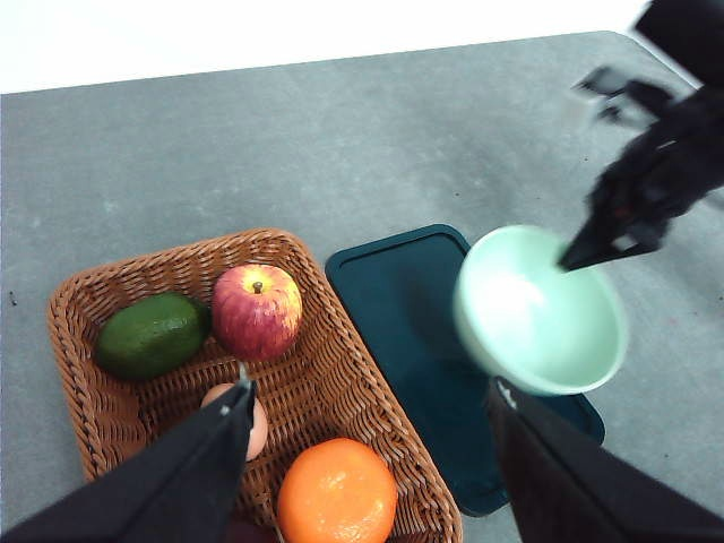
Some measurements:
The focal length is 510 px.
[request] please estimate depth for the bowl near (542, 311)
(in m) Number only.
[reply] 0.47
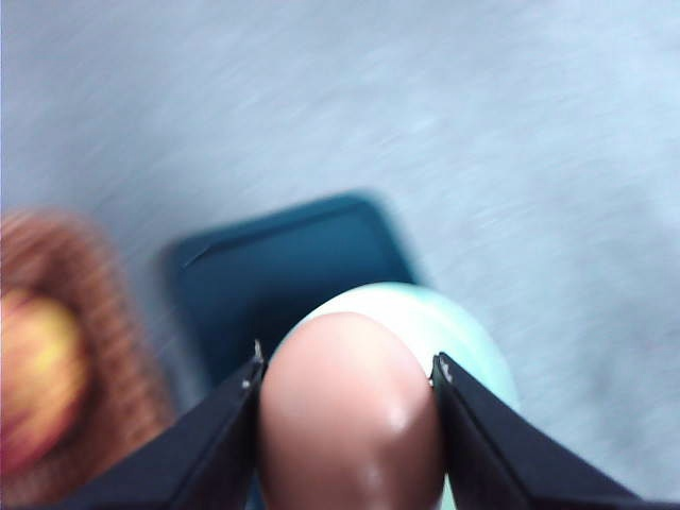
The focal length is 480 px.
[request] please estimate depth for the egg near (351, 415)
(in m) Number only.
[reply] 0.10
